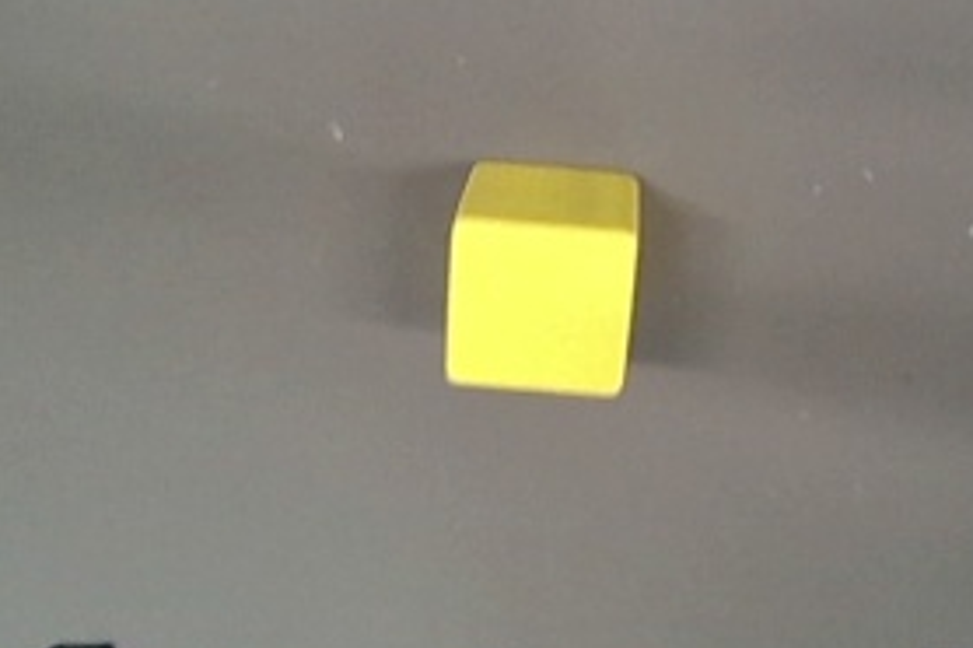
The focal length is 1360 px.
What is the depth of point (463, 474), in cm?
44.5
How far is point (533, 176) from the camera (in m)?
0.398
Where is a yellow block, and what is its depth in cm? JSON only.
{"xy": [547, 239], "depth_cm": 36.2}
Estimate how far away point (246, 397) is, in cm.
43.9
